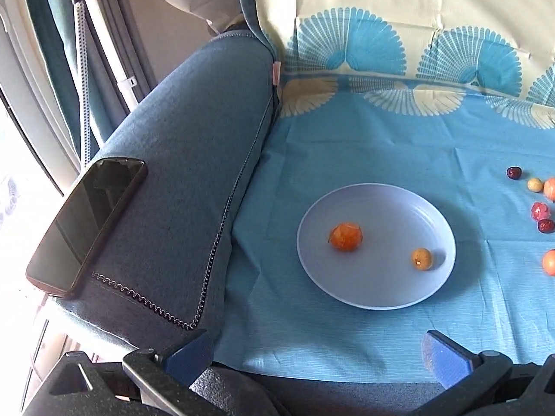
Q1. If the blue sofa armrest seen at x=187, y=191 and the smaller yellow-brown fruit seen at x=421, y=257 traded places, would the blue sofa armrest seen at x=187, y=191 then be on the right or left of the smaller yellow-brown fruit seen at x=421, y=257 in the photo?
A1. Right

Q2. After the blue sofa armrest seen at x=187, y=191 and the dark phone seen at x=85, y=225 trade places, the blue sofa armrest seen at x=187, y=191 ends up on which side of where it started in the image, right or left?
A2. Left

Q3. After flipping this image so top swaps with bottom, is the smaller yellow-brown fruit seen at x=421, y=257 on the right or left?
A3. Right

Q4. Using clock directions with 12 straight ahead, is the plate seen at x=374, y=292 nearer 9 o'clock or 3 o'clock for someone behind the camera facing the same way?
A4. 3 o'clock

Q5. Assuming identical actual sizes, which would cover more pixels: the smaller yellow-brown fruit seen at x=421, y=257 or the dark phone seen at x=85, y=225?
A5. The dark phone

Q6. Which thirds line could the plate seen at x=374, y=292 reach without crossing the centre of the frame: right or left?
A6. Right

